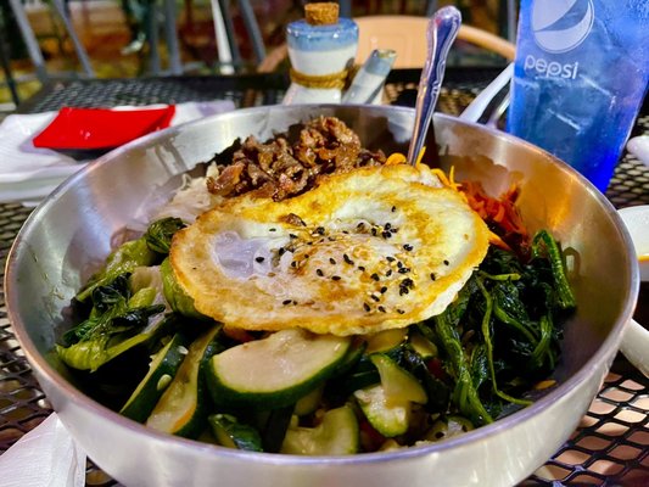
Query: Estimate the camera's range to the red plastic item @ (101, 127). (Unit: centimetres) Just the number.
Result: 45.3
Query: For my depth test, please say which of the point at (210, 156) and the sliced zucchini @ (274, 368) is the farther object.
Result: point at (210, 156)
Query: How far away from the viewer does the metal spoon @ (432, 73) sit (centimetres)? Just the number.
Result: 38.5
